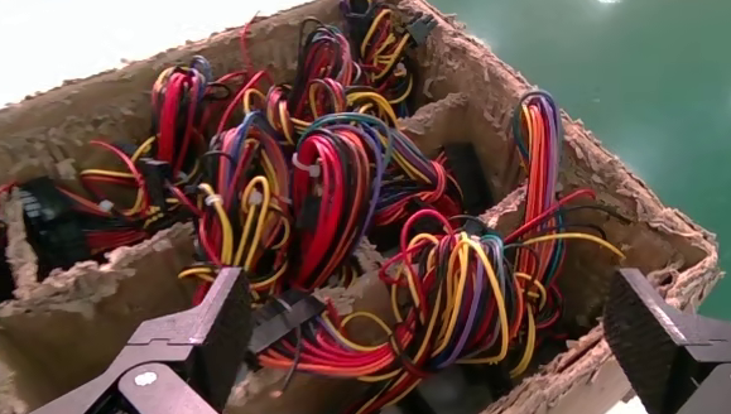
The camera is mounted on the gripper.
Question: Which is at a greater distance from the camera, the spot at 27,384 or the spot at 493,99?
Answer: The spot at 493,99

Question: how far away is the spot at 193,30 from the spot at 493,99
In cm, please.
Answer: Around 58.7 cm

Question: Would you say the spot at 8,20 sits under 190 cm away from the camera?
Answer: Yes

